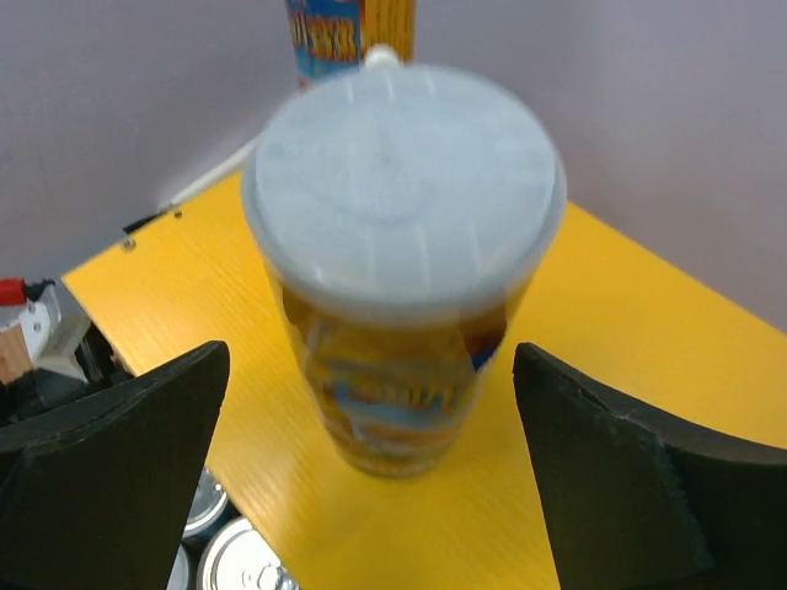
> Would the tall can @ (335, 31) lead if the tall can @ (335, 31) and the silver-topped can @ (239, 559) got reeled in toward the camera together?
A. yes B. no
A. yes
> Turning the picture 90 degrees clockwise into portrait, which half would hold the silver-topped can @ (239, 559), the bottom or top?
A. bottom B. top
B. top
> If this photo were rotated 180 degrees, which would then sit nearer the bottom edge, the silver-topped can @ (239, 559) or the tall can @ (335, 31)?
A. the tall can B. the silver-topped can
A. the tall can
